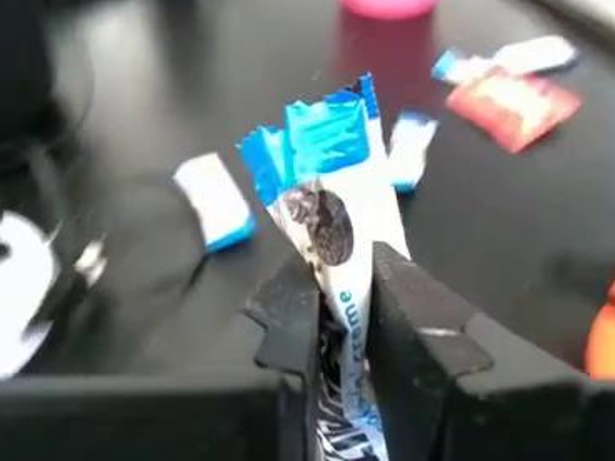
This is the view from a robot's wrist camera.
Quick one: depth of the slim white-and-blue bar at pixel (327, 172)?
A) 14 cm
B) 6 cm
C) 4 cm
D) 9 cm
D
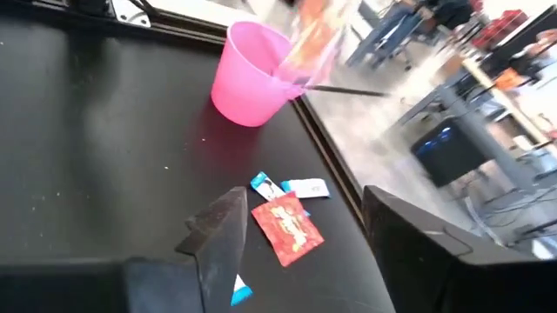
Quick one: depth of the red packet?
A) 38 cm
B) 62 cm
A
